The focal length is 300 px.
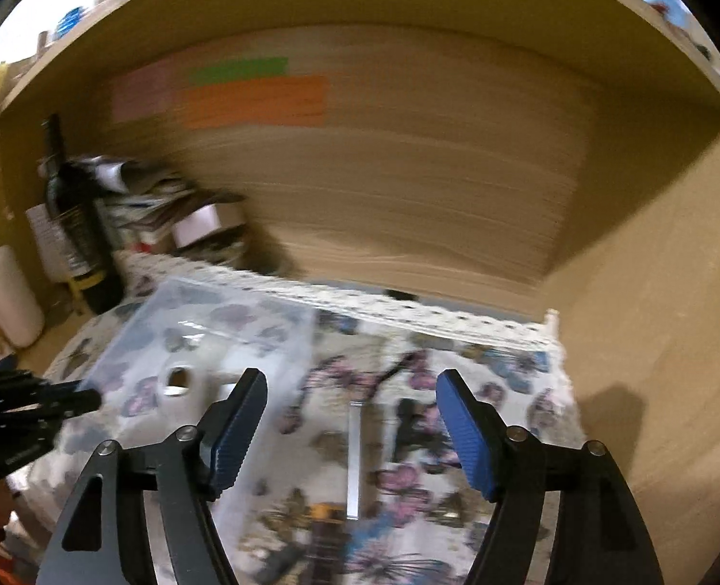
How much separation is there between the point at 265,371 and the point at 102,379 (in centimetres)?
19.7

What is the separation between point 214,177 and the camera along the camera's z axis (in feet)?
1.20

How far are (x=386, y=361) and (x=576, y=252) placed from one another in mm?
257

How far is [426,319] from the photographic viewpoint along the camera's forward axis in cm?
33.7

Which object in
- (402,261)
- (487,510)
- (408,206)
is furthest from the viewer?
(402,261)

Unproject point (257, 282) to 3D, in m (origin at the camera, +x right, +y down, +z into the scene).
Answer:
(-0.121, -0.013, 0.338)

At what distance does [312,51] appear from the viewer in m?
0.25

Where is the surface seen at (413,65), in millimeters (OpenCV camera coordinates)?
(59, -245, 247)

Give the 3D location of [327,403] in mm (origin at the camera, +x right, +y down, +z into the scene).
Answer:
(-30, 102, 258)

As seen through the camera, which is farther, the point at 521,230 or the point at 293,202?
the point at 293,202

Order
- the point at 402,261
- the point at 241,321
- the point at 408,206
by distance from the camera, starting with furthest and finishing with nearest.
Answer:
the point at 402,261 > the point at 408,206 > the point at 241,321

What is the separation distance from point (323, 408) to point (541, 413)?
0.23 metres

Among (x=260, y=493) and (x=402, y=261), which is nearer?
(x=260, y=493)

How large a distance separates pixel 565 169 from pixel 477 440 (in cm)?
35.1

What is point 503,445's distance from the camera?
0.215 ft

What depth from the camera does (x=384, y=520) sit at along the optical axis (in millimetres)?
177

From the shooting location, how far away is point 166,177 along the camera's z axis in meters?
0.35

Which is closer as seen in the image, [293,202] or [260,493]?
[260,493]

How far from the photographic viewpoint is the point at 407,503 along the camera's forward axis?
189mm

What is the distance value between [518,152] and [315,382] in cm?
33.8

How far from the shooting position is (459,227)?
0.35 m

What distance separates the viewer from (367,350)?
0.31 m

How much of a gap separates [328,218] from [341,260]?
0.06 m
